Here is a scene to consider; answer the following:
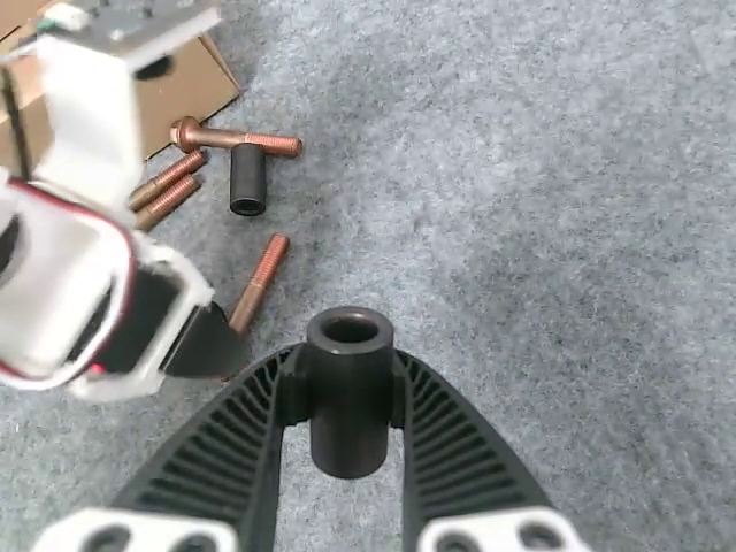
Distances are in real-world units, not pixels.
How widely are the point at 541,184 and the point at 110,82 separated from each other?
173 millimetres

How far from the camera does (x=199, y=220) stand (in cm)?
28.1

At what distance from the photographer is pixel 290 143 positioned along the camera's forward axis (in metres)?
0.27

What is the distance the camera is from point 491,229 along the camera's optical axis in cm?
23.3

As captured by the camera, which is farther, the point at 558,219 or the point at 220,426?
the point at 558,219

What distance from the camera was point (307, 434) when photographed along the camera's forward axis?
22.6 centimetres

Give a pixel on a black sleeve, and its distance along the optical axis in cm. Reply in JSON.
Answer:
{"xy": [347, 431], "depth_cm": 12.2}

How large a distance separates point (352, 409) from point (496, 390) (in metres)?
0.11

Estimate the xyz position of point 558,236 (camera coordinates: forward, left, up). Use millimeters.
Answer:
(223, -77, 17)

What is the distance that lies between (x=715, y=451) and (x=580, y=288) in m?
0.07

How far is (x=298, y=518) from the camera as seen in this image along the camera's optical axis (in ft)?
0.71

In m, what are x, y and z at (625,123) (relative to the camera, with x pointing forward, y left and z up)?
(0.231, -0.109, 0.068)

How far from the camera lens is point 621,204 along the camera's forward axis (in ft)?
0.72

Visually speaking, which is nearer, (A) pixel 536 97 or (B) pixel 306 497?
(B) pixel 306 497

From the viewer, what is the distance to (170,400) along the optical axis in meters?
0.25

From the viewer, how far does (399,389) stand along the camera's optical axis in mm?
120

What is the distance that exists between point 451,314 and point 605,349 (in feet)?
0.20

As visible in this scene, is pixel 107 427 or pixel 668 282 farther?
pixel 107 427
